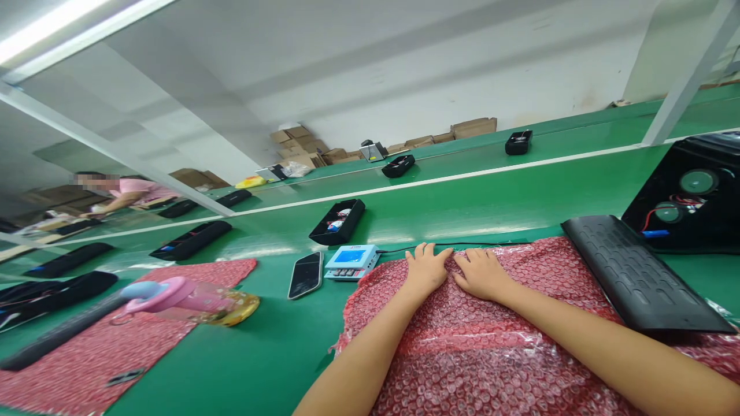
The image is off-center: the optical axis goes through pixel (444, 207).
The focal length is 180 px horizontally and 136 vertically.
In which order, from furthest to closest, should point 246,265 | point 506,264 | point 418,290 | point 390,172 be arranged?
point 390,172 > point 246,265 > point 506,264 > point 418,290

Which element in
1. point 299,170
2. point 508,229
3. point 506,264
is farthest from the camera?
point 299,170

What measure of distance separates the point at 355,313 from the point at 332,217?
1.388ft

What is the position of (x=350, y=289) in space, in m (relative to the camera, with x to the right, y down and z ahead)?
(-0.215, 0.248, 0.419)

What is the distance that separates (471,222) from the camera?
1.664 ft

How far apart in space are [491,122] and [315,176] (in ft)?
8.41

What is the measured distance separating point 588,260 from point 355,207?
0.67 m

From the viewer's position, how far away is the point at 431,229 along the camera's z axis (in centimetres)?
52.0

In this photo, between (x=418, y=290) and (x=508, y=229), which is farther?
(x=508, y=229)

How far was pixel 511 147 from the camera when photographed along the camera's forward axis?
0.84 metres

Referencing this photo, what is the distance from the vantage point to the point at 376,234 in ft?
1.89

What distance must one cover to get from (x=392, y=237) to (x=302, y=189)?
1564mm

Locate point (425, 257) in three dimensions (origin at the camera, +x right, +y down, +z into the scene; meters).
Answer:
(-0.039, 0.135, 0.374)

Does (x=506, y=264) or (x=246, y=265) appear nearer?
(x=506, y=264)

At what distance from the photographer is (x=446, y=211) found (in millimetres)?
583

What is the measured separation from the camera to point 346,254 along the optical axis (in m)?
0.45

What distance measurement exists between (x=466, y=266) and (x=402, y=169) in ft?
2.61

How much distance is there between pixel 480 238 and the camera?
44.0 cm

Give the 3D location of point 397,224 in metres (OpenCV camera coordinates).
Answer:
(-0.153, 0.073, 0.596)

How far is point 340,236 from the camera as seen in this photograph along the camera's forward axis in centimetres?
54.1

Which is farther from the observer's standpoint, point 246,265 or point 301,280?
point 246,265

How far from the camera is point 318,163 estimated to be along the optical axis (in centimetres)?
300.0

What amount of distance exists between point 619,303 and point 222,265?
1.07m
